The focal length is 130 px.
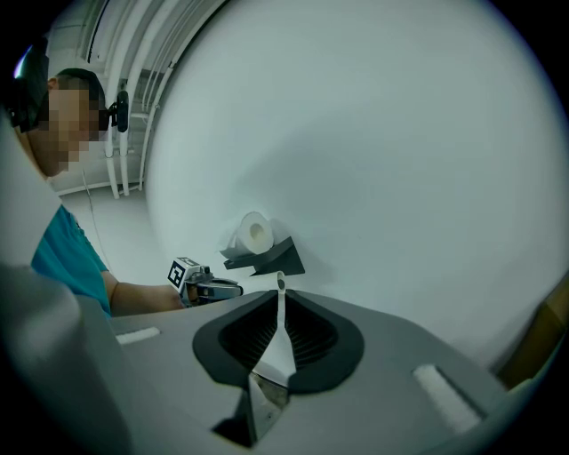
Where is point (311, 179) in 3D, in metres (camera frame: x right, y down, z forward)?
(0.055, -0.091, 0.255)

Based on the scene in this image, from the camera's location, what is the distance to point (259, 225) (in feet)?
0.972

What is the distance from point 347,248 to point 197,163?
593mm

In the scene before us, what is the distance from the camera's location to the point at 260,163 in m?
0.307

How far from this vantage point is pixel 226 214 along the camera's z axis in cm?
41.7

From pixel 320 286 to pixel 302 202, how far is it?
0.198m

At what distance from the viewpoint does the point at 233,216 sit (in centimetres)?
39.8

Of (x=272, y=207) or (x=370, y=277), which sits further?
(x=272, y=207)

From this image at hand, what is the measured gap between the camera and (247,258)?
26.3cm

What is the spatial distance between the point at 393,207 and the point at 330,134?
17.2 cm

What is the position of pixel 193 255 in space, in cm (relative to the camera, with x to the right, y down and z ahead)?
(-51.5, 17.5, 67.1)

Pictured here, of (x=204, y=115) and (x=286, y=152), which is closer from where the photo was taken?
(x=286, y=152)

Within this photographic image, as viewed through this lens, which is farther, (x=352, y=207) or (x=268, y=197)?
(x=268, y=197)

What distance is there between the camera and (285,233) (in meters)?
0.312

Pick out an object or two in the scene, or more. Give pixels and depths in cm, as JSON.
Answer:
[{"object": "full white toilet paper roll", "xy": [257, 234], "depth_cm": 28.9}, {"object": "dark grey holder", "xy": [266, 259], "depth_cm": 24.2}, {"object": "thin white strip", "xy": [277, 342], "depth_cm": 43.5}]

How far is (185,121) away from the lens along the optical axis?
1.574 ft

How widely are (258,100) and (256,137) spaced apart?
10.5cm

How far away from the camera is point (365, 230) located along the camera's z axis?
8.74 inches
